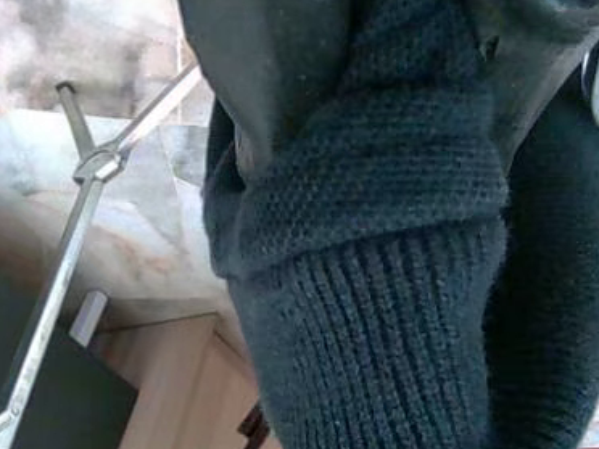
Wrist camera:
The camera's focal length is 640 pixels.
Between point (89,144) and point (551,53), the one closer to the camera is point (551,53).
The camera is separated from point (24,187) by 131.3 cm.
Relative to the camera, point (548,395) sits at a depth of 6.7 cm.
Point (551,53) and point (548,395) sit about 3.6 cm from each other.
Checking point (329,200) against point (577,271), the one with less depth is point (329,200).
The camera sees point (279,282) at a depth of 6.2 cm.
